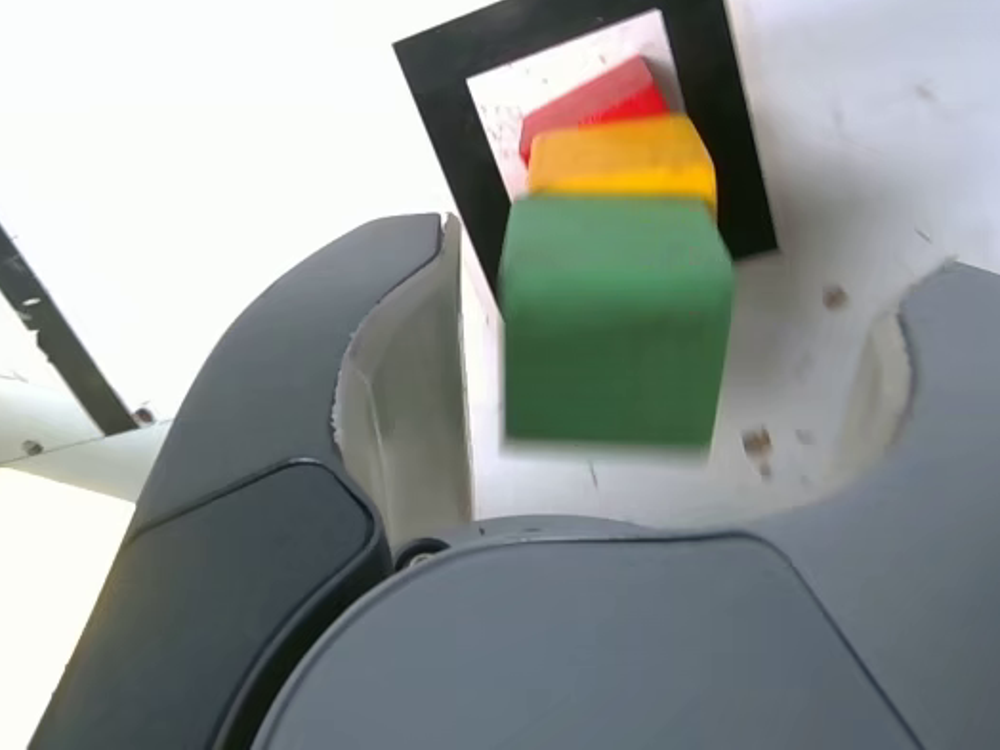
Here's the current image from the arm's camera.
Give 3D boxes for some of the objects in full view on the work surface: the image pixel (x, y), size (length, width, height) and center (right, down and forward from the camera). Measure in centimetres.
red cube: [628, 90], [4.0, 1.0, 3.7], [2.5, -7.7, 21.1] cm

